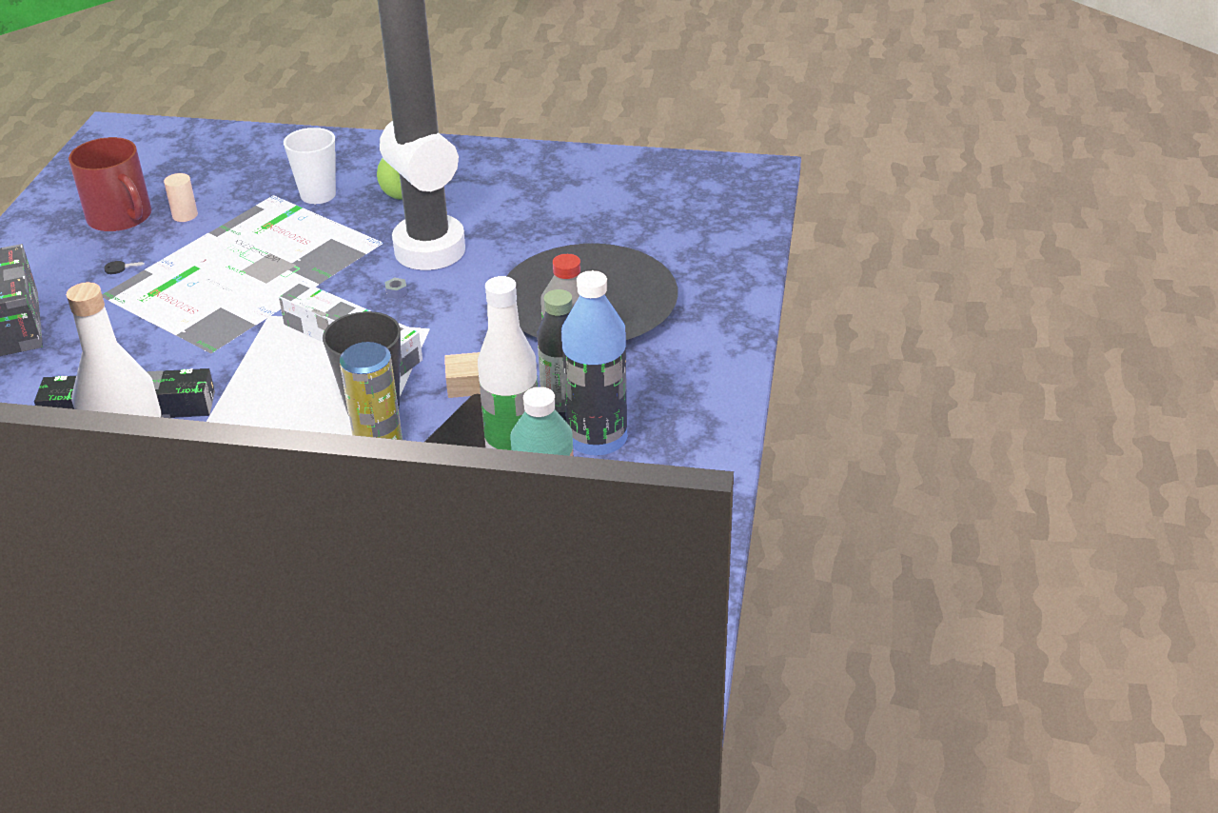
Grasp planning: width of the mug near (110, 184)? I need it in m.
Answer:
Approx. 0.09 meters
